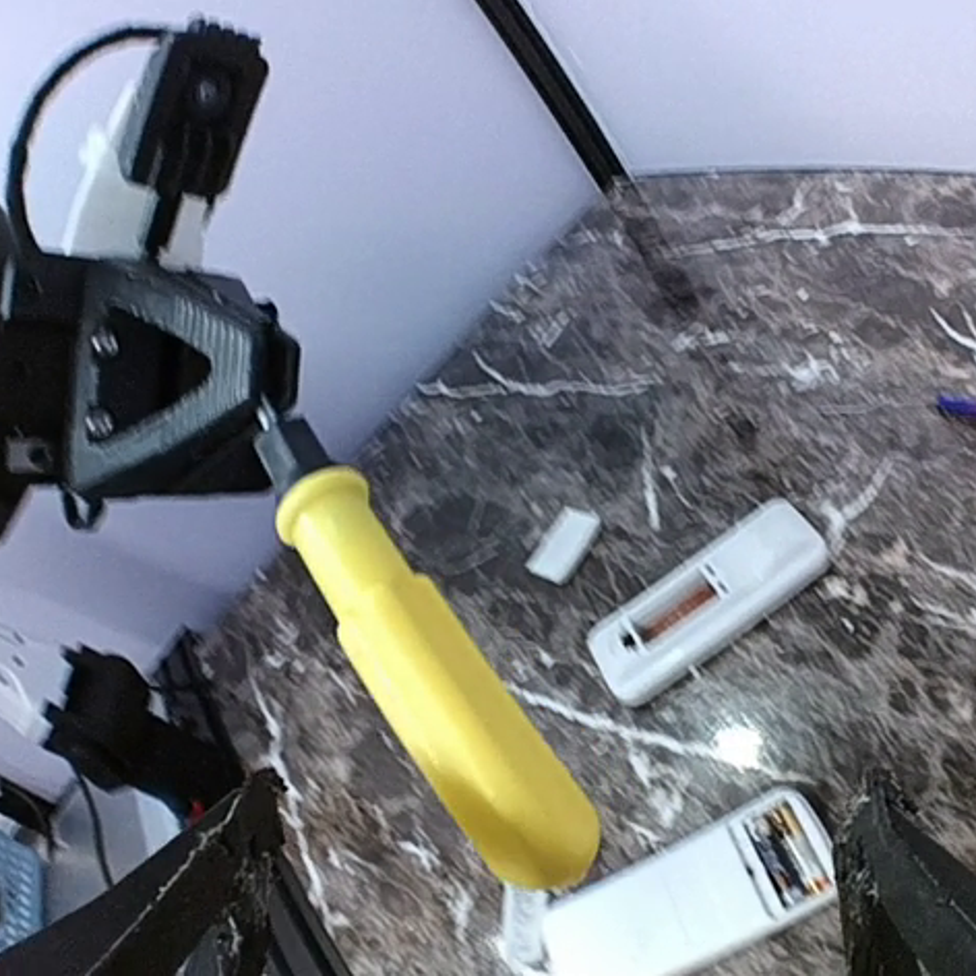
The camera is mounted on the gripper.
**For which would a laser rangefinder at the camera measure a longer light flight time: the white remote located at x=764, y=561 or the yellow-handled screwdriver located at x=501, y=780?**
The white remote.

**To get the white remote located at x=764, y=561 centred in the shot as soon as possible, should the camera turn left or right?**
Right.

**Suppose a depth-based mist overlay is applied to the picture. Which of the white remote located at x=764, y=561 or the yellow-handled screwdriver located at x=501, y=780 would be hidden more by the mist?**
The white remote.

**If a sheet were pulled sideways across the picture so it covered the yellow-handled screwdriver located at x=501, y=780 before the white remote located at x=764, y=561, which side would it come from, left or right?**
Left.

